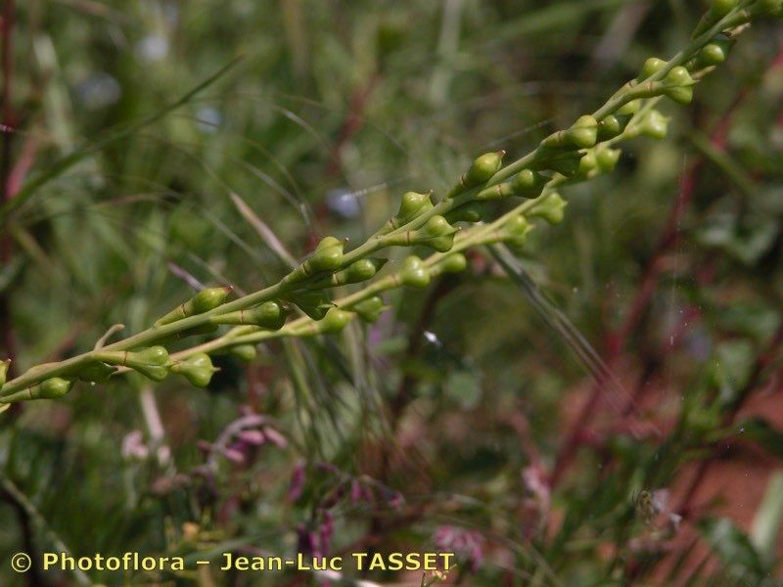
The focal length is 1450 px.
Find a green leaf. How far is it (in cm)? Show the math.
Location: (732, 546)
Opposite edges: (704, 519), (761, 575)
Size in the image = sqrt((761 - 704)**2 + (575 - 519)**2) = 80 px
Physical size ~ 1.1 cm
Distance from the camera = focal length * physical size / size in the image = 1450 * 1.1 / 80 = 19.9 cm
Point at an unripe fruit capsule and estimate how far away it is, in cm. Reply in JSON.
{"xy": [140, 361], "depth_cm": 13.1}
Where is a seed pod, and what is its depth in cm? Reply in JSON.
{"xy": [197, 304], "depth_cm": 13.2}
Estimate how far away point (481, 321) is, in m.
0.273
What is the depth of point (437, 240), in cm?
13.1
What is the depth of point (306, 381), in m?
0.181
